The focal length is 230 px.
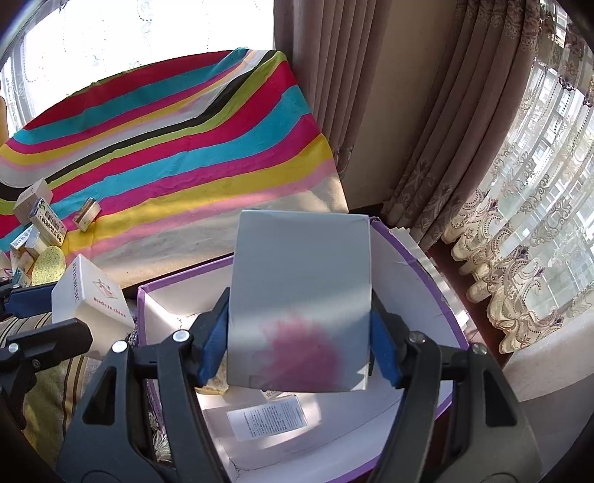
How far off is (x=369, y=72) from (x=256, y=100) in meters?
0.35

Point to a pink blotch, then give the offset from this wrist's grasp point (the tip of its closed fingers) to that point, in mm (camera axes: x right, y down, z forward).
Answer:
[303, 359], offset (0, 20, -40)

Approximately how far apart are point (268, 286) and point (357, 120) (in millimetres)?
661

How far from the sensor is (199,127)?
40.9 cm

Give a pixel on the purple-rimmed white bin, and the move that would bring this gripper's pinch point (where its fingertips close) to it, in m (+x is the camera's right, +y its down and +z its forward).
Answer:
[420, 282], offset (0.144, 0.026, 0.118)

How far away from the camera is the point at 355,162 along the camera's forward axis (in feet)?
2.62

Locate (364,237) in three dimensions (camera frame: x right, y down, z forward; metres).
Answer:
(0.031, 0.003, 0.109)

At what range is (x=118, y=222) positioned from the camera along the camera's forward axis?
0.776ft

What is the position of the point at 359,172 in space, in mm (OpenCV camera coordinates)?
(231, -229, 858)

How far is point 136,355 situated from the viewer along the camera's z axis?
60 millimetres

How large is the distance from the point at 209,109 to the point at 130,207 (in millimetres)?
298

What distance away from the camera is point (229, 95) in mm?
401

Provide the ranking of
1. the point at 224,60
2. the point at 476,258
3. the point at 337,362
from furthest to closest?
1. the point at 476,258
2. the point at 224,60
3. the point at 337,362

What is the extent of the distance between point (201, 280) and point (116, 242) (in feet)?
0.43

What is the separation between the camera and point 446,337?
0.21 meters

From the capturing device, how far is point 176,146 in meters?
0.36

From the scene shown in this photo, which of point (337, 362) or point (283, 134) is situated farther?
point (283, 134)

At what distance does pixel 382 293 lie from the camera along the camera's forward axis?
31.1cm

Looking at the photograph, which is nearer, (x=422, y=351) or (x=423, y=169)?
(x=422, y=351)
